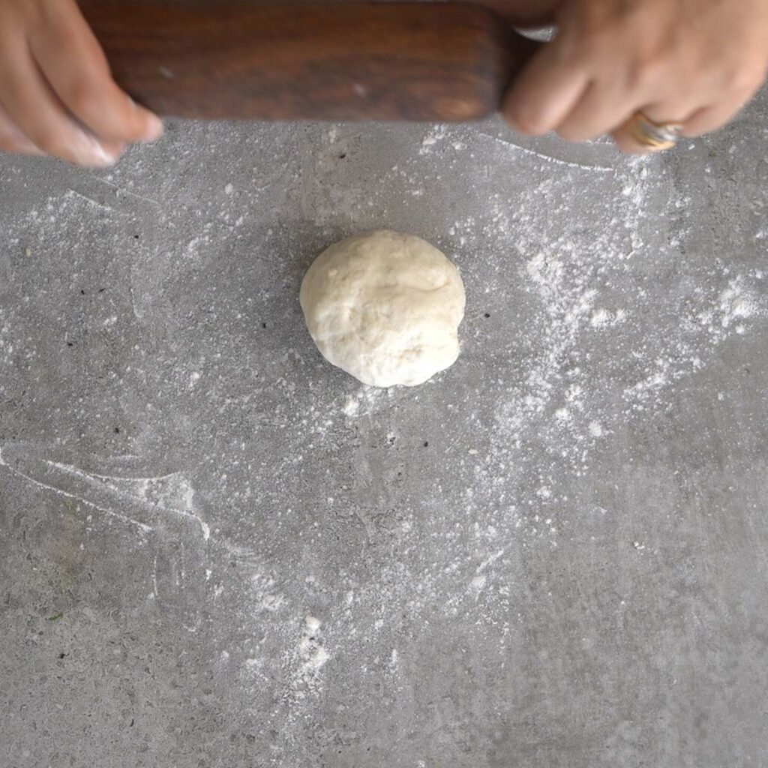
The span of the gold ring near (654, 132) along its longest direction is 1.8 centimetres.
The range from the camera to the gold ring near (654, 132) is 37.6 centimetres.
